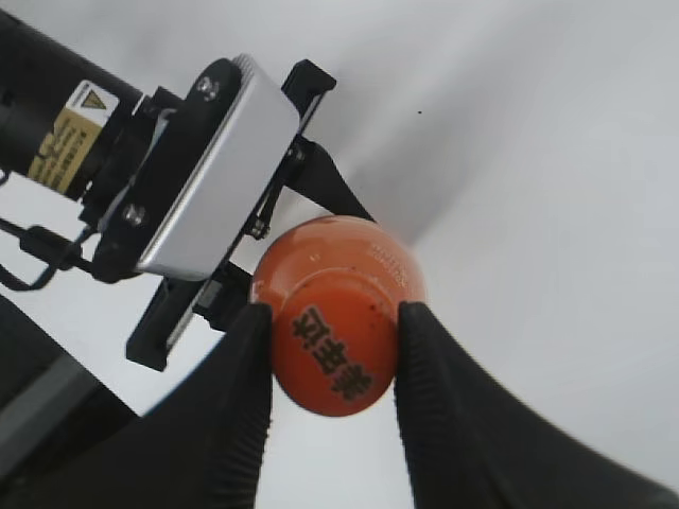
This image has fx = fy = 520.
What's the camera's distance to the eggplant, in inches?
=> can't see any eggplant
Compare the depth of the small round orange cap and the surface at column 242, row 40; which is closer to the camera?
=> the small round orange cap
